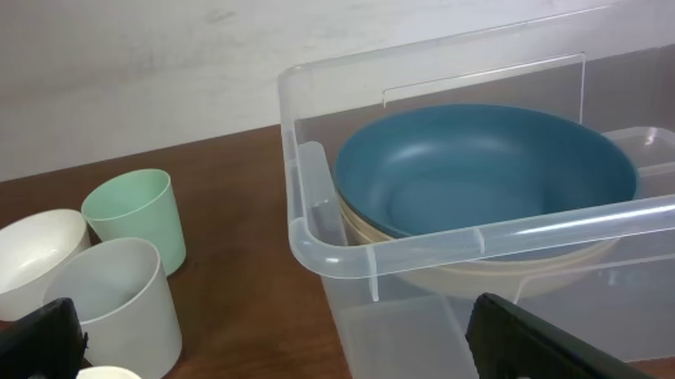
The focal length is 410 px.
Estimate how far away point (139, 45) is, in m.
0.556
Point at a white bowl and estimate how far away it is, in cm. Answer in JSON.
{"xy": [4, 274], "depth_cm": 39.8}
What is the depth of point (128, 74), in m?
0.573
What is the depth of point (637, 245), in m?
0.171
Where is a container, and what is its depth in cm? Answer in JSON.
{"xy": [581, 65], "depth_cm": 38.6}
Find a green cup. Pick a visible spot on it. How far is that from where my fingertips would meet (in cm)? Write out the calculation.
Where the fingertips would meet: pixel (276, 318), depth ≈ 9.5 cm
Green cup: pixel (129, 197), depth ≈ 37.7 cm
Forward = object depth − fingertip depth = 37.7 − 9.5 = 28.2 cm
Right of the fingertips ≈ -13.8 cm
Down from the fingertips ≈ -1.2 cm
Distance = √(forward² + right² + down²) = √(28.2² + (-13.8)² + (-1.2)²) = 31.4 cm
